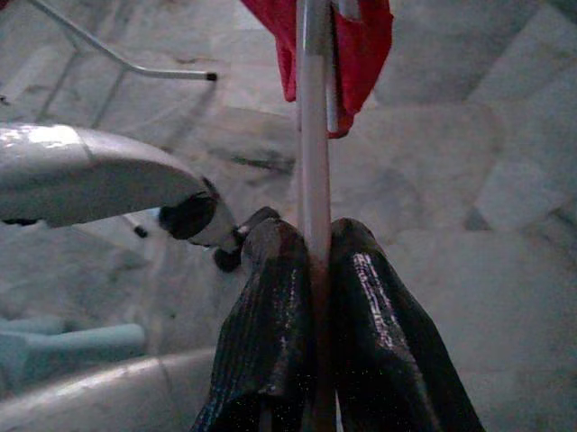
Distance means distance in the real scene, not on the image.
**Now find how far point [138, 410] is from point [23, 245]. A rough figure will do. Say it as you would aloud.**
One hundred five centimetres.

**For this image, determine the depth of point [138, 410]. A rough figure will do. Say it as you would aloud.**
Twenty-two centimetres.

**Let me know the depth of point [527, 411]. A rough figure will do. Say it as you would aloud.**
Fifty-six centimetres.

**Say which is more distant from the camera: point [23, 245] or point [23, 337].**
Point [23, 245].

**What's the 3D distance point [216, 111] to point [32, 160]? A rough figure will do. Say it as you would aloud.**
Seventy-two centimetres.

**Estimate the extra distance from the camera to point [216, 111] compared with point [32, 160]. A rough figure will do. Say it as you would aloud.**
Sixty-eight centimetres.

